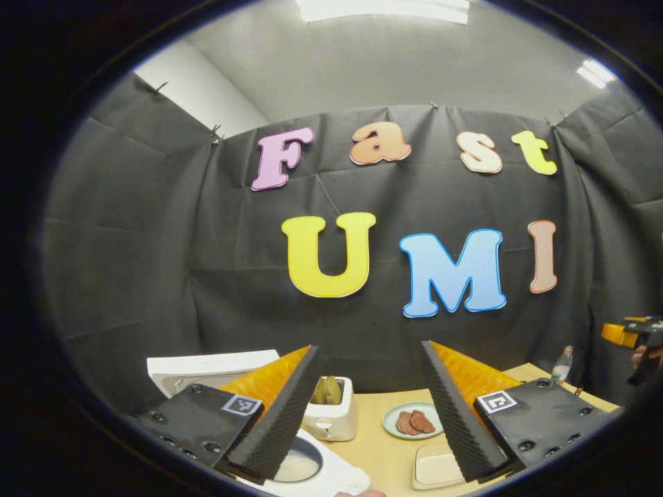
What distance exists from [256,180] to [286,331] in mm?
769

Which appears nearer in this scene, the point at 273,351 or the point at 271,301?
the point at 273,351

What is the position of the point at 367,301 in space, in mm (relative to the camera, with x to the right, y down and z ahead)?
(120, 208, 736)

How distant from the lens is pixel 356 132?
871 mm

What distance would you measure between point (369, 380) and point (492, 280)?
0.620 m

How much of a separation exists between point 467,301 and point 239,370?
26.91 inches

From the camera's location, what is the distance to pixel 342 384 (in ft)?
1.890

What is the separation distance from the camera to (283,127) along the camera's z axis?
100.7 centimetres

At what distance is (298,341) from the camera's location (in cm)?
77.7

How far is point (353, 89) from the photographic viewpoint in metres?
1.795

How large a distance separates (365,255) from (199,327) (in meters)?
0.891

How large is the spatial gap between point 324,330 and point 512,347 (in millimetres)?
704

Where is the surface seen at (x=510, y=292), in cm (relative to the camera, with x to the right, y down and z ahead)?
(59.7, 17.1, 55.0)

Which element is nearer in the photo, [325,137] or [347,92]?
[325,137]

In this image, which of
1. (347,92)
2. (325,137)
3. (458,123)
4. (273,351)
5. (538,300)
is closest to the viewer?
(273,351)

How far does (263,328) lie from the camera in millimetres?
818

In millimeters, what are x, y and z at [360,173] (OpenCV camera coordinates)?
(106, -340, 829)

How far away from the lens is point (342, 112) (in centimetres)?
93.1

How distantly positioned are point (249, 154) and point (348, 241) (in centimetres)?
76.0

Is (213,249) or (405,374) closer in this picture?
(405,374)

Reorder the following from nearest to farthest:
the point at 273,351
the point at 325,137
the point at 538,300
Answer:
the point at 273,351 → the point at 538,300 → the point at 325,137

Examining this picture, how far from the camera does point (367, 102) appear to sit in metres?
1.980

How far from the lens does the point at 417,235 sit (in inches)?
27.73
